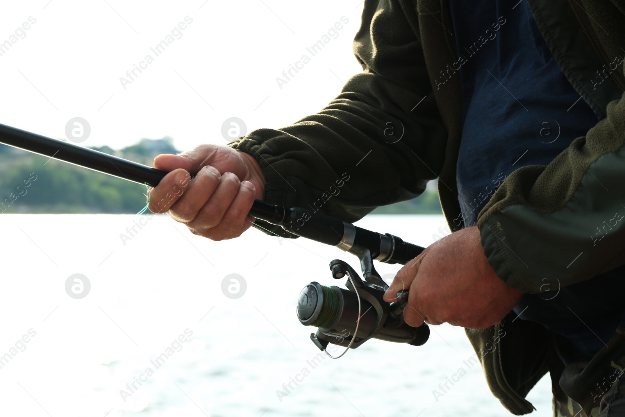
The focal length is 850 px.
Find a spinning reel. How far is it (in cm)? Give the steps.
Location: (356, 309)
Opposite edges: (299, 296), (427, 325)
Apparent span = √((427 − 299)² + (325 − 296)²) = 131 px
Real span ≈ 13.5 cm
Depth = focal length × real span ÷ apparent span = 850 × 13.5 ÷ 131 = 87.6 cm
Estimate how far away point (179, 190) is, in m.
0.826
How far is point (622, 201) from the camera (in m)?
0.684
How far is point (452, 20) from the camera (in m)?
0.915
